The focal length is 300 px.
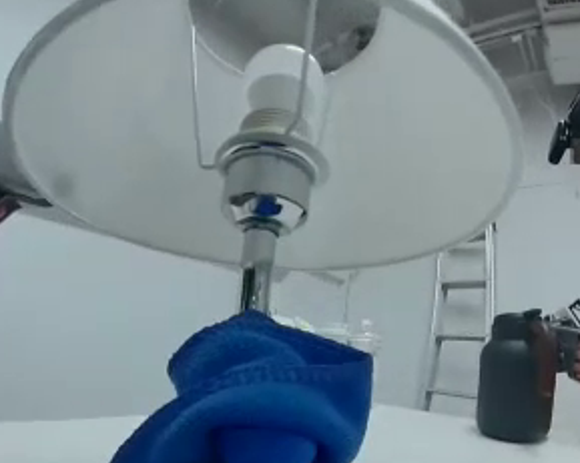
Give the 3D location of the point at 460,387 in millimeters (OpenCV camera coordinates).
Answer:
(1186, 981, 1733)

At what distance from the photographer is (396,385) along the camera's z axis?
2050mm

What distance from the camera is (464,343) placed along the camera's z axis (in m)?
1.842

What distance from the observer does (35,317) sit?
1.002 metres

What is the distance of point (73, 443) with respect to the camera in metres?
0.223

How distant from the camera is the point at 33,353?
0.950 meters

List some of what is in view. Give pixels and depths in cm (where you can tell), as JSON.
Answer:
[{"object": "blue cloth", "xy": [251, 419], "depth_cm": 7.9}, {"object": "stem", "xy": [251, 281]}]

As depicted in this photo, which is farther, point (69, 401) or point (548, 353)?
point (69, 401)

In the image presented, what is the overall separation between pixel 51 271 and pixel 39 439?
1.180m

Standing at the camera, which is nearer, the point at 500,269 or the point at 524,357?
the point at 524,357

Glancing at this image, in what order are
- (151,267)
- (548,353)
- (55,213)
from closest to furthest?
(548,353) → (55,213) → (151,267)

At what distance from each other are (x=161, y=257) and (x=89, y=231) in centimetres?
39.5

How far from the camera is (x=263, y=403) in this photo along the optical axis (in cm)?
8.0

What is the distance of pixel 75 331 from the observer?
1.114 metres

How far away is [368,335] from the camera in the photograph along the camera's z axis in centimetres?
66.8

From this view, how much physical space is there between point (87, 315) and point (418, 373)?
2.171 m

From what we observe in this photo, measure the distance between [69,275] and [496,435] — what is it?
156.5 centimetres

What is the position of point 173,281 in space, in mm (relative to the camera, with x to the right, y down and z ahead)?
(-627, 250, 1559)
